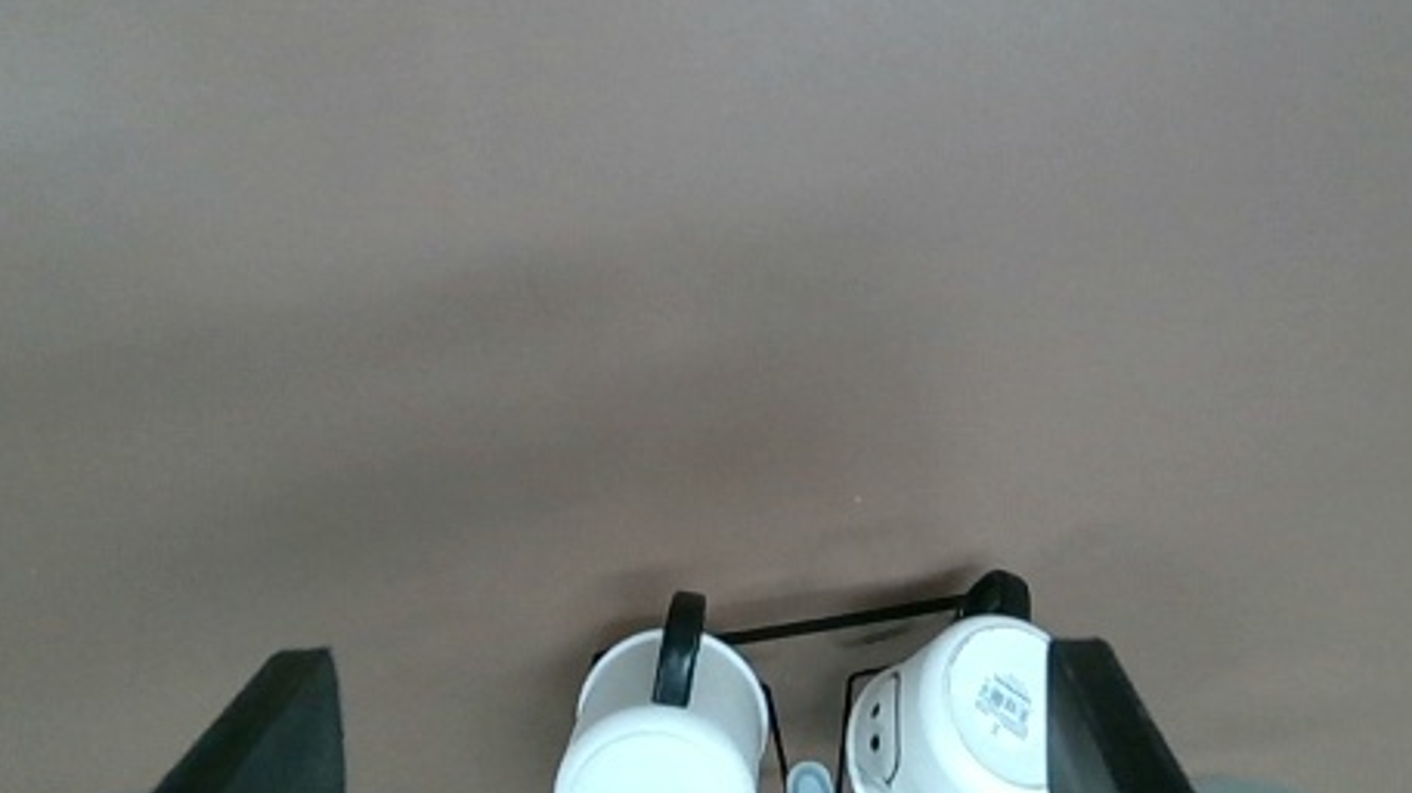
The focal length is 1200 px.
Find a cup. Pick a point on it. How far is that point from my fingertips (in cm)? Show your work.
Where the fingertips would meet: pixel (696, 664), depth ≈ 16.4 cm
Cup: pixel (661, 766), depth ≈ 51.2 cm
Ahead = object depth - fingertip depth = 51.2 - 16.4 = 34.8 cm
Right of the fingertips ≈ -3.8 cm
Down from the fingertips ≈ 17.1 cm
Total distance = √(ahead² + right² + down²) = √(34.8² + (-3.8)² + 17.1²) = 39.0 cm
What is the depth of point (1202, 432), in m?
0.645
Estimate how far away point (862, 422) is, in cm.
64.4
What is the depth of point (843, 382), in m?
0.640
